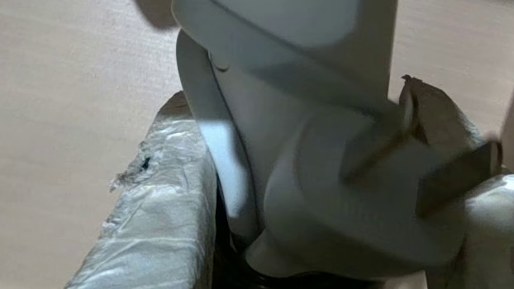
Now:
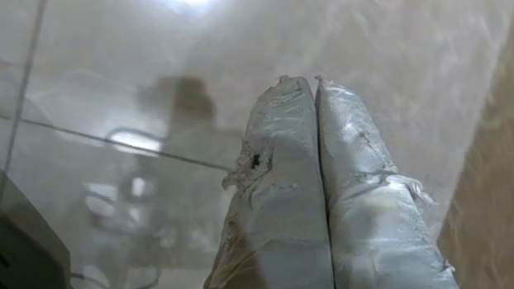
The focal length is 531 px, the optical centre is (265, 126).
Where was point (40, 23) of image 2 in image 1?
out of view
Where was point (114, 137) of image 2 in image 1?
out of view
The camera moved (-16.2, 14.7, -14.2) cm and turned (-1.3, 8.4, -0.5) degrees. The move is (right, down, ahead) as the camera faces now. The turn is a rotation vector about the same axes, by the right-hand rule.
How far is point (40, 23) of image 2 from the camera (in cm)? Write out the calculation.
In image 1: out of view, so can't triangulate
Estimated depth ≈ 58.6 cm
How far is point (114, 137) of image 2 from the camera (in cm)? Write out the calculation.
In image 1: out of view, so can't triangulate
Estimated depth ≈ 62.6 cm
